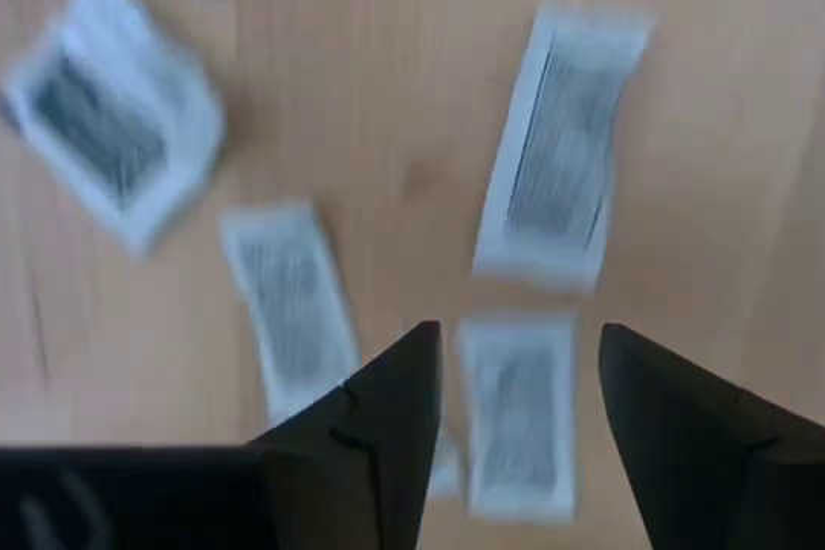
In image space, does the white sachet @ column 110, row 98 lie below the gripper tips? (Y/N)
N
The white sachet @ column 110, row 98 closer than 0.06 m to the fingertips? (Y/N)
N
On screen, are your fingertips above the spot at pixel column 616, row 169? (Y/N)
N
